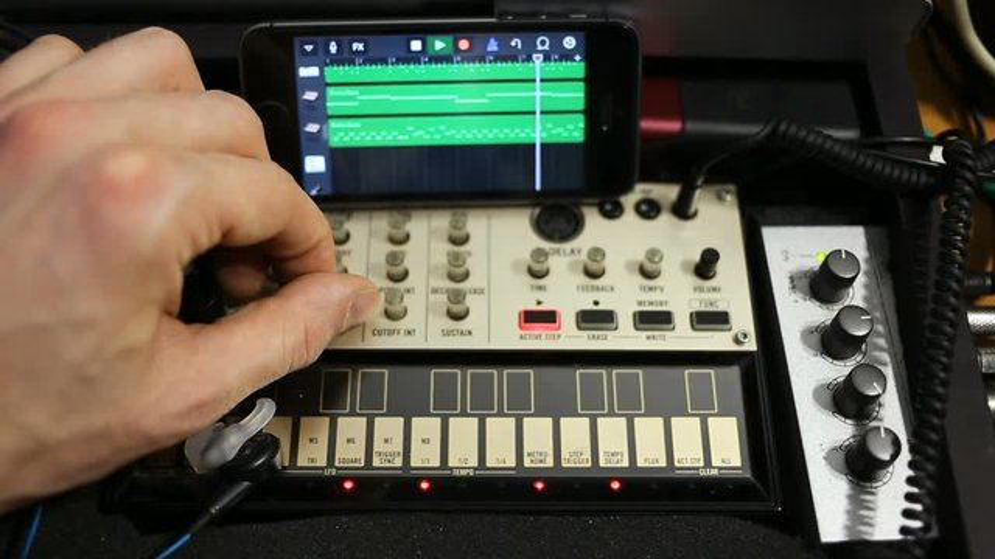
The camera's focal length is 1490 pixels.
width (the smartphone) - 6 cm
the smartphone tip-to-tip length - 12 cm
